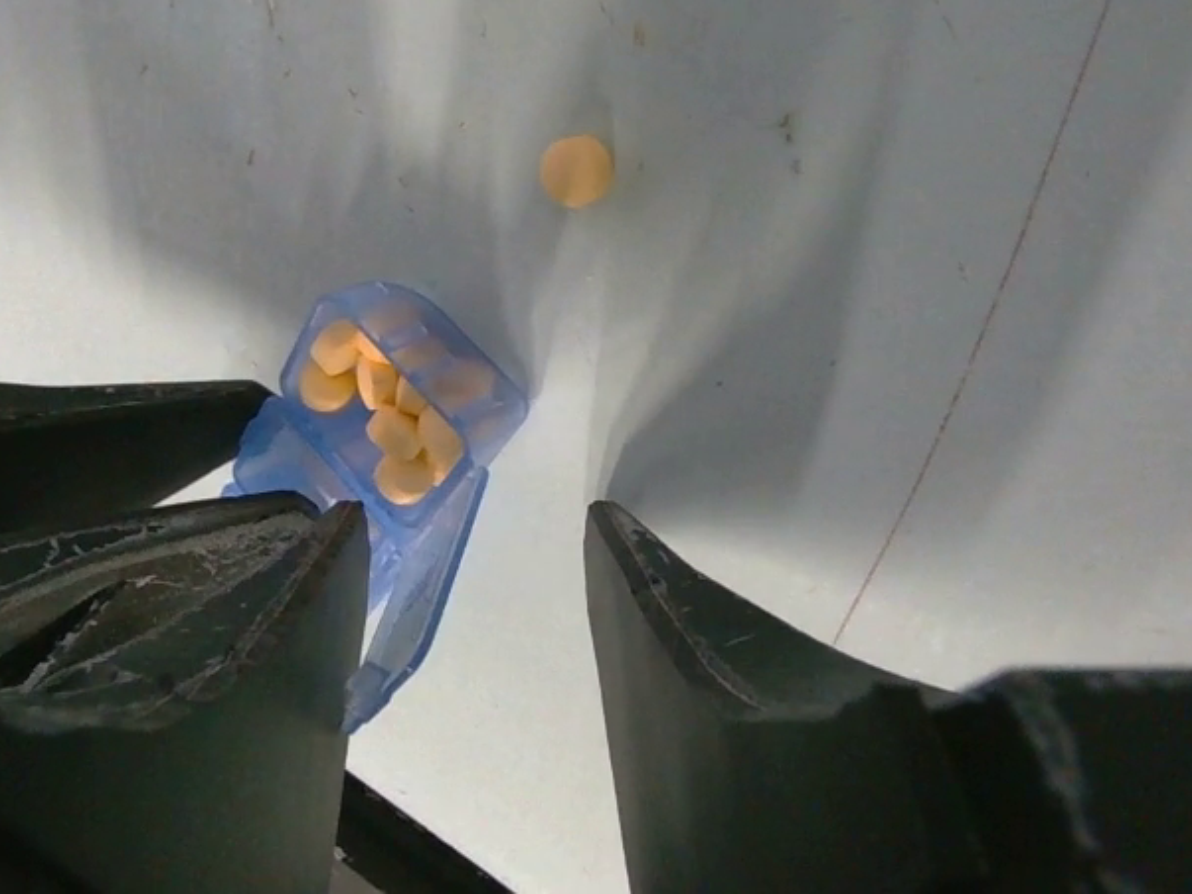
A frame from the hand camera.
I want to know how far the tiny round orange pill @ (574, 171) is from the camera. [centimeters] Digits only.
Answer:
12.8
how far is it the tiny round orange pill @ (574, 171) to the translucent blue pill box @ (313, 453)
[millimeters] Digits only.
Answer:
70
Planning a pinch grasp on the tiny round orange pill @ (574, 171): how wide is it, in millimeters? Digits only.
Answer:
11
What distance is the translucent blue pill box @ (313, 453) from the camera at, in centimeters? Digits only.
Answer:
15.8
